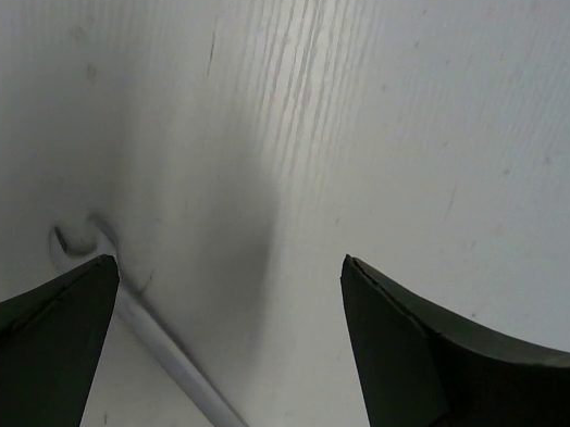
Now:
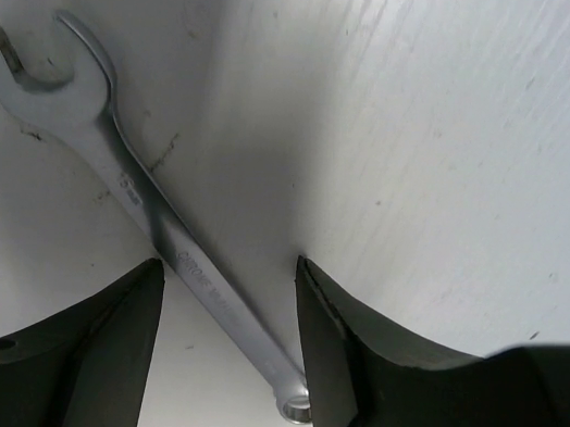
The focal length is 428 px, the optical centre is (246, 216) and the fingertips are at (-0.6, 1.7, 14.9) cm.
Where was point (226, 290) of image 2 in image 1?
[195, 373]
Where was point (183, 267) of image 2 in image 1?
[163, 358]
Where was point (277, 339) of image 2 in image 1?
[237, 412]
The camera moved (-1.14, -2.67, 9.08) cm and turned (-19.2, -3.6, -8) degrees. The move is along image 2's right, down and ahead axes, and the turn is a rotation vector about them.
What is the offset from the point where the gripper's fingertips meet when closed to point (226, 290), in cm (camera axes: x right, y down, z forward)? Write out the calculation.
Match in image 1: (195, 373)
Lens distortion: small
With the camera's turn undone = (195, 373) rotated by (19.2, 3.6, 8) degrees = (214, 217)
Shift in y = 217 − 290 = -73 px
Pixels from centre = 217 − 216 = 1 px
Depth = (focal length × move down − pixels from centre × move ahead) / shift = (428 × (-2.67) − 1 × 9.08) / (-73) = (-1142.76 − 9.08) / (-73) = -1151.84 / (-73) = 15.8 cm
Right of the camera = (x − centre x) × depth / focal length = (226 − 246) × 15.8 / 428 = -0.7 cm
Down from the camera = (y − centre y) × depth / focal length = (290 − 216) × 15.8 / 428 = 2.7 cm
From the fingertips = (right, down, depth) − fingertips = (-0.7, 2.7, 15.8) − (-0.6, 1.7, 14.9) = (-0.1, 1.0, 0.9) cm
Is that point where the fingertips would close? maybe
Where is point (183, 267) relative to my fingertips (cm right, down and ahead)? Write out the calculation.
Match in image 1: (163, 358)
Lens distortion: small
With the camera's turn undone = (163, 358) rotated by (19.2, 3.6, 8) degrees = (186, 199)
Shift in y = 199 − 267 = -68 px
Pixels from centre = 199 − 216 = -17 px
Depth = (focal length × move down − pixels from centre × move ahead) / shift = (428 × (-2.67) − (-17) × 9.08) / (-68) = (-1142.76 − (-154.36)) / (-68) = -988.4 / (-68) = 14.5 cm
Right of the camera = (x − centre x) × depth / focal length = (183 − 246) × 14.5 / 428 = -2.1 cm
Down from the camera = (y − centre y) × depth / focal length = (267 − 216) × 14.5 / 428 = 1.7 cm
From the fingertips = (right, down, depth) − fingertips = (-2.1, 1.7, 14.5) − (-0.6, 1.7, 14.9) = (-1.5, 0.0, -0.4) cm
Is that point where the fingertips would close? yes
